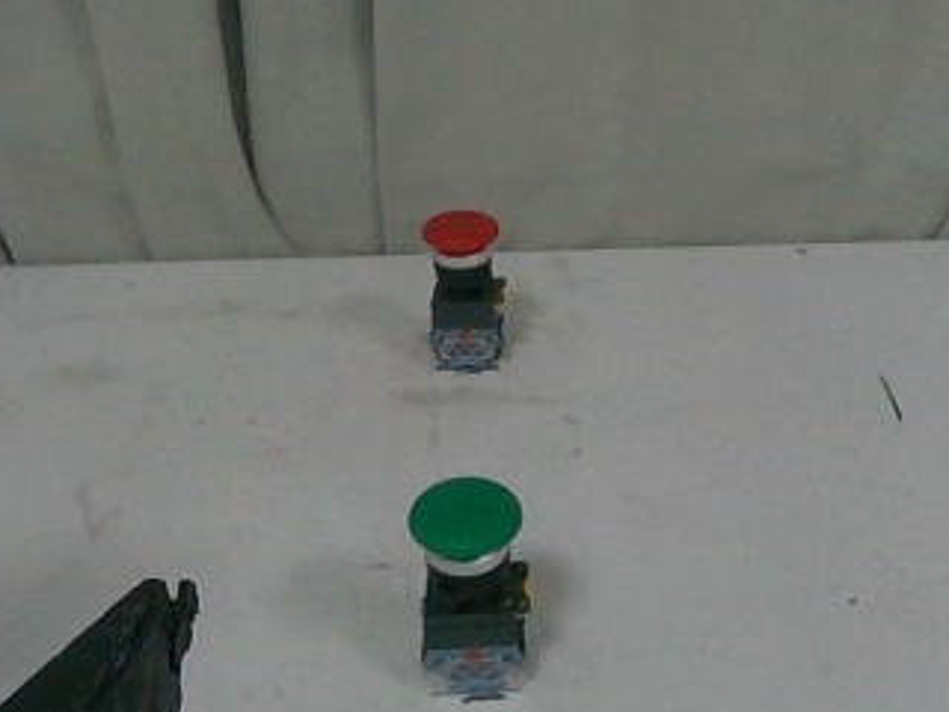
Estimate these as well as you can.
left or right of the gripper, the green button @ (467, 585)?
A) right
B) left

B) left

How much approach distance remains between the fingertips and the green button @ (467, 585)?
A) 380 mm
B) 127 mm
C) 74 mm
D) 220 mm

D) 220 mm

Before grasping, in my camera's picture, do I need to go up or down to point straight at the green button @ (467, 585)?
A) down
B) up

A) down

